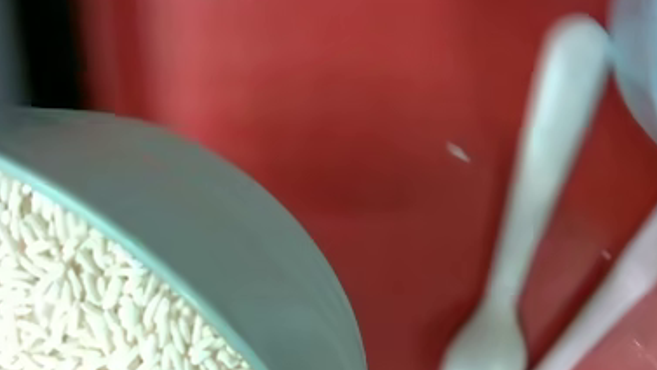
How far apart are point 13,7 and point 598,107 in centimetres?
19.3

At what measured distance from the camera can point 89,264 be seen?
0.104 meters

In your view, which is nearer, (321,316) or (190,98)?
(321,316)

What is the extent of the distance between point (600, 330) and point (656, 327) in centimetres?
2.6

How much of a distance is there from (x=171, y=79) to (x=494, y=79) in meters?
0.106

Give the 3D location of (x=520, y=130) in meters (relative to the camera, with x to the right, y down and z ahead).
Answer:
(0.067, -0.019, 0.193)

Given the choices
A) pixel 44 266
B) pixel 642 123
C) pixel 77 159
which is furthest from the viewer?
pixel 642 123

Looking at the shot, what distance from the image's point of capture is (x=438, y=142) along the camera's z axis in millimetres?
194

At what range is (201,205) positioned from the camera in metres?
0.083

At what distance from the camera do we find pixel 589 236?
0.667 feet

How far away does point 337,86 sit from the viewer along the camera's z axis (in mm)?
190

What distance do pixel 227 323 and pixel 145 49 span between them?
143 mm

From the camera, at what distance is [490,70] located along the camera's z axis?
188 mm

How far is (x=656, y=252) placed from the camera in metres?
0.200

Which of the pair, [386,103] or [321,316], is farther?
[386,103]

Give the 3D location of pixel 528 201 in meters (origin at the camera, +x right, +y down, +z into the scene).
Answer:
(0.072, 0.006, 0.199)

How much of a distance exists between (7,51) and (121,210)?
0.151 m

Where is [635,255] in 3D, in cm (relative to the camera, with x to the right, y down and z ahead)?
(11.4, 2.6, 20.0)

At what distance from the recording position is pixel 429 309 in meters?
0.211

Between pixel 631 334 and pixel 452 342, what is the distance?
7.3cm

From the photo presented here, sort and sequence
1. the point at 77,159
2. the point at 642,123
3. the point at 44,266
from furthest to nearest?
1. the point at 642,123
2. the point at 44,266
3. the point at 77,159

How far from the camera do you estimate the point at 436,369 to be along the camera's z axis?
218mm
